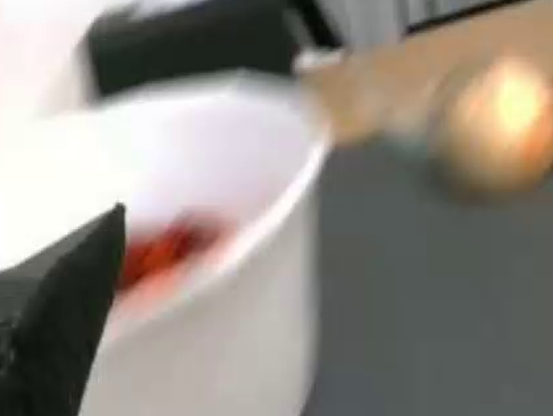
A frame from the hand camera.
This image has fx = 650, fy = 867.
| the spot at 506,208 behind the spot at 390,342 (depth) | 0.075 metres |
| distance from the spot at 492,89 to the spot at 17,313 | 0.366 metres |
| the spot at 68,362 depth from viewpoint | 0.107 metres |
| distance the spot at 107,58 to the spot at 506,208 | 0.392 metres |
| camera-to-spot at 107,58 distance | 0.628 metres |
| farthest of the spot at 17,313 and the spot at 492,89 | the spot at 492,89 |
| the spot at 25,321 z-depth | 0.096 metres |
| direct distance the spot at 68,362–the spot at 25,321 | 0.013 metres |
